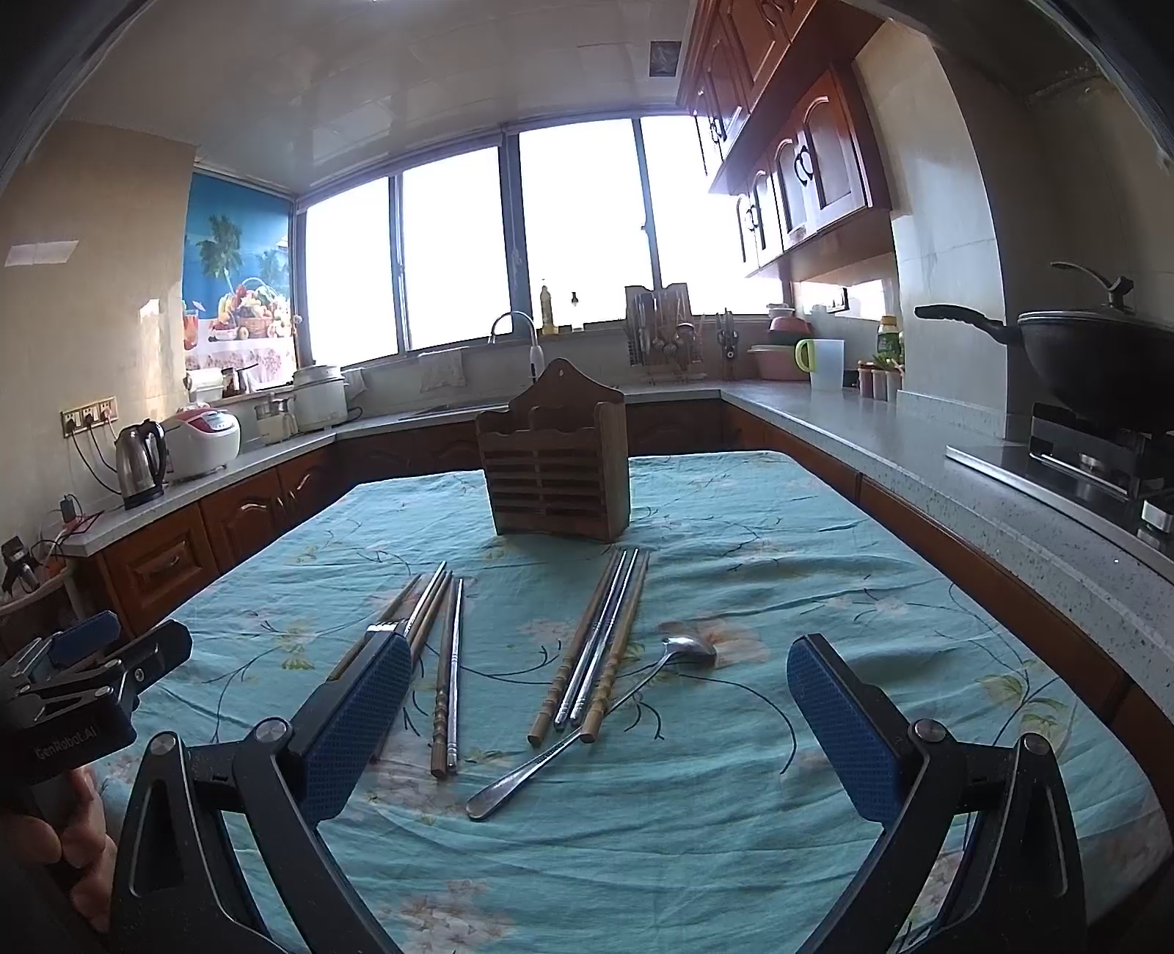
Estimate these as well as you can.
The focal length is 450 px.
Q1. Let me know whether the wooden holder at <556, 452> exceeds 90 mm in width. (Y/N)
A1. Y.

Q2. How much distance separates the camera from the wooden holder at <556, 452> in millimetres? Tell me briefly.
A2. 439 mm.

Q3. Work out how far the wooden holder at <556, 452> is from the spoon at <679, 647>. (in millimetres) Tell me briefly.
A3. Around 237 mm.

